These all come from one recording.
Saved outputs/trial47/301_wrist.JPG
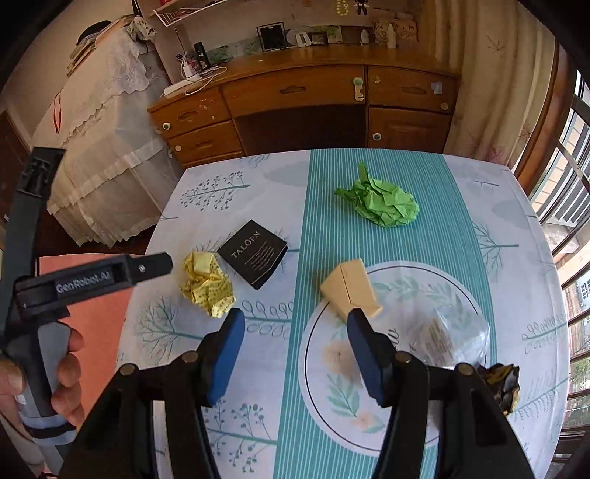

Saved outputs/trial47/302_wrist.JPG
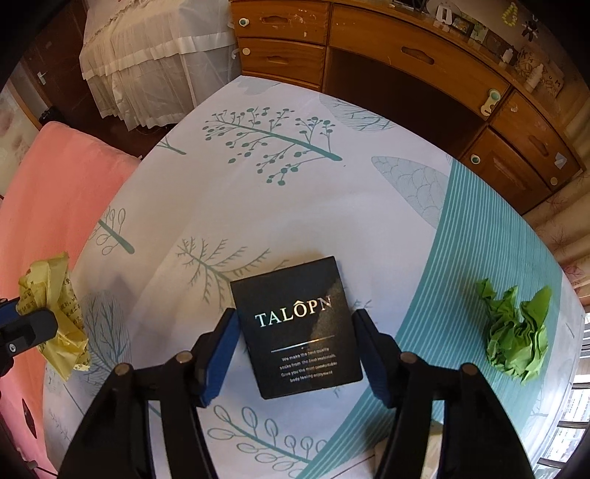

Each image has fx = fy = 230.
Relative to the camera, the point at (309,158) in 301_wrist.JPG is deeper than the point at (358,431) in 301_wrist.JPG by 18 cm.
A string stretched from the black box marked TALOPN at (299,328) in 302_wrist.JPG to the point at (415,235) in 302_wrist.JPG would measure 10 cm.
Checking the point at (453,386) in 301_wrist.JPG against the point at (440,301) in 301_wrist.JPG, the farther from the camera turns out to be the point at (440,301) in 301_wrist.JPG.
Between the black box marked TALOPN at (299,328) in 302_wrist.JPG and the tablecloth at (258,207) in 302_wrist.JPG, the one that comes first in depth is the black box marked TALOPN.
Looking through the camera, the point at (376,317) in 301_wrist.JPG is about 20 cm away.
